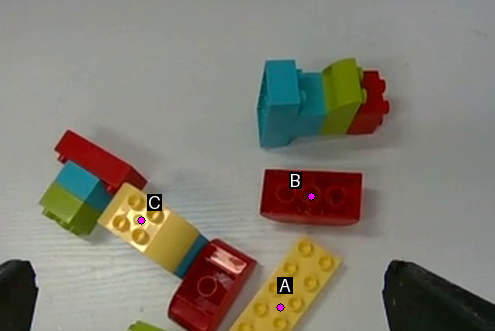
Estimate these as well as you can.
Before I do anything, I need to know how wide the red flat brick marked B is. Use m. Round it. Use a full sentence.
In reality, the red flat brick marked B is 0.03 metres wide.

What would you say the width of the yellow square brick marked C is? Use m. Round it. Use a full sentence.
The yellow square brick marked C has a width of 0.03 metres.

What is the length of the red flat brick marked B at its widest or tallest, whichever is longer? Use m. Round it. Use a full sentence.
The maximum extent of the red flat brick marked B is roughly 0.06 metres.

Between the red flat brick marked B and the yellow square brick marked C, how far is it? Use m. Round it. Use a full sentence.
A straight line from the yellow square brick marked C to the red flat brick marked B would be 0.11 metres long.

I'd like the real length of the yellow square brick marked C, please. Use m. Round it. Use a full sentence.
Taking its longest dimension, the yellow square brick marked C measures about 0.06 metres.

